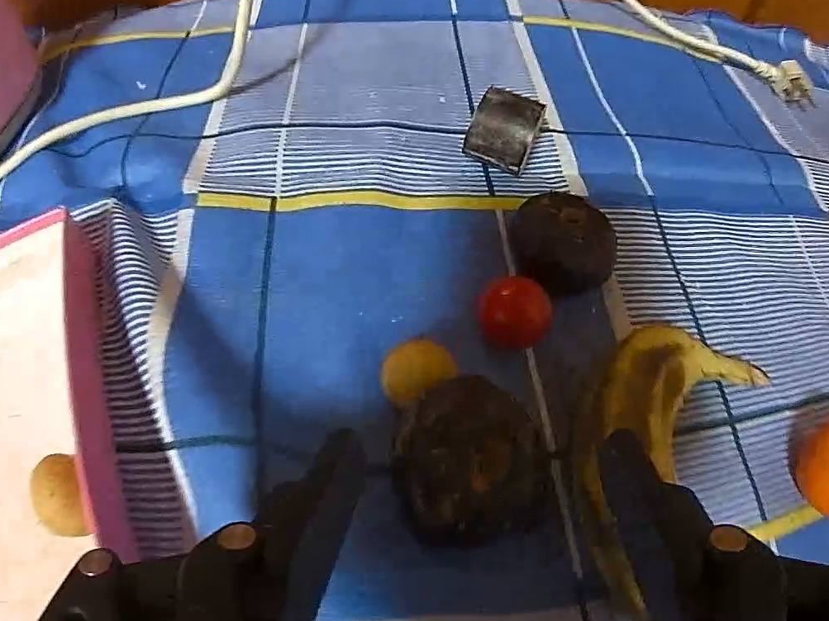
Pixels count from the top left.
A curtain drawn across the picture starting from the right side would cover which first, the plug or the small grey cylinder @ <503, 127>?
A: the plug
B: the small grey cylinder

A

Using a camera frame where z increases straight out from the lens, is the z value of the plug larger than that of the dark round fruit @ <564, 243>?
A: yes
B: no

A

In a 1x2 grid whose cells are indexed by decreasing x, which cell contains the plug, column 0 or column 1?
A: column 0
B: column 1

A

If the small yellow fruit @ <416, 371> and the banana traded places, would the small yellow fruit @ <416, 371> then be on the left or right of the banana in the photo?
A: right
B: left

A

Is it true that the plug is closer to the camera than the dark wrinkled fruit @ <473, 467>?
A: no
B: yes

A

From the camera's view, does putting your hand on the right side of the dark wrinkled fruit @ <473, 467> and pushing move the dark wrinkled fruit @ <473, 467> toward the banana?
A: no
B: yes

A

